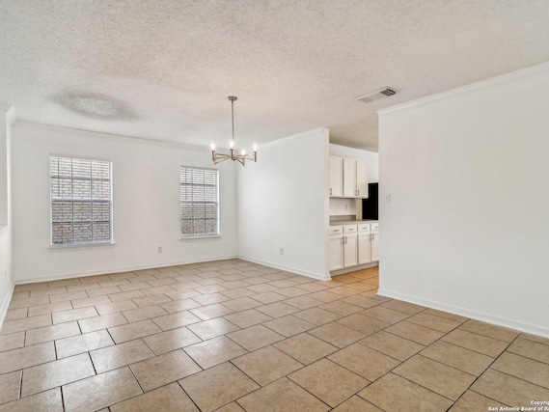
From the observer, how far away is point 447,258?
355 cm

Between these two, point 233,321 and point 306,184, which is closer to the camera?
point 233,321

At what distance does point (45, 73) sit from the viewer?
114 inches

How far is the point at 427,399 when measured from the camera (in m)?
1.95

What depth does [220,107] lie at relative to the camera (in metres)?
3.93

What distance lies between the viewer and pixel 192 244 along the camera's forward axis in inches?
253

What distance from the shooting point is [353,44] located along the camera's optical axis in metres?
2.48

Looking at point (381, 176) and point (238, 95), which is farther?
point (381, 176)

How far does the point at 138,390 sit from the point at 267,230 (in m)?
4.38

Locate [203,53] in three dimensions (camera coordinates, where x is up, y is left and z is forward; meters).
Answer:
(1.32, 0.62, 2.56)

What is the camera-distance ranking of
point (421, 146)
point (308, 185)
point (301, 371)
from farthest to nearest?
point (308, 185)
point (421, 146)
point (301, 371)

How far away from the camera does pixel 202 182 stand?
21.8 feet

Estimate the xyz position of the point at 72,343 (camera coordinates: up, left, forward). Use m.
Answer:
(-1.25, 1.84, 2.66)

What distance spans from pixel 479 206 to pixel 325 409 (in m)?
2.68

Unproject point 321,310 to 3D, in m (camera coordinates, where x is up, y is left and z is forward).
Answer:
(-1.25, -0.56, 3.60)

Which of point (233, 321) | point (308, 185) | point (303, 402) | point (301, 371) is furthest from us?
point (308, 185)

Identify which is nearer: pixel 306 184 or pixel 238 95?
pixel 238 95

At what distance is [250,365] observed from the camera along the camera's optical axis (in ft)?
7.66

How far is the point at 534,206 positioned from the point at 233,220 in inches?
212

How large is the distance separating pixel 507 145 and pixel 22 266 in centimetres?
671

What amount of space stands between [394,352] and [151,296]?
121 inches

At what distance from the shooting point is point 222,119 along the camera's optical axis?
446 centimetres

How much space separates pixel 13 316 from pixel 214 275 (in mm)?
2792
